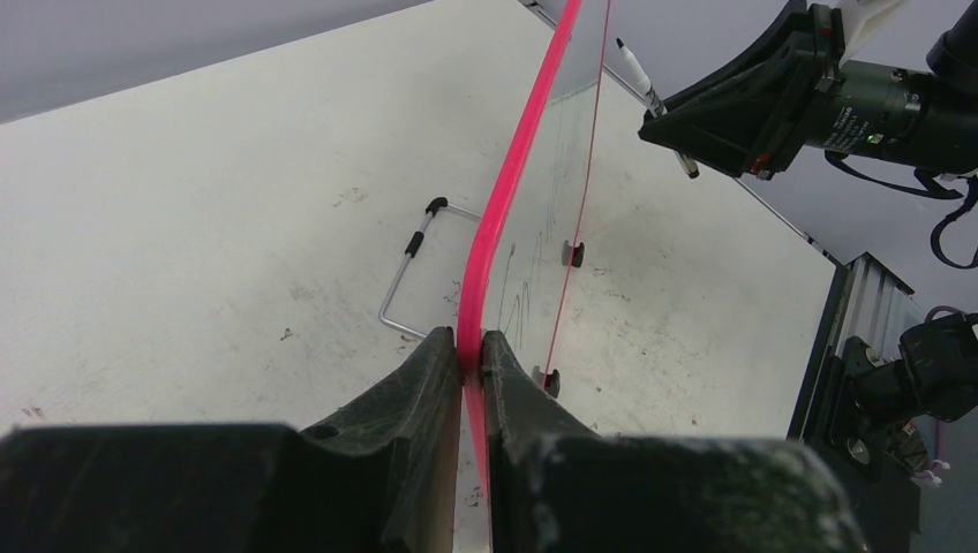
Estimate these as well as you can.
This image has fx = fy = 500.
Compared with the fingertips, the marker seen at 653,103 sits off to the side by 12.6 centimetres right.
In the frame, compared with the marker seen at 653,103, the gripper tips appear lower.
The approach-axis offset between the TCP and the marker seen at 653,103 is 25.7 centimetres.
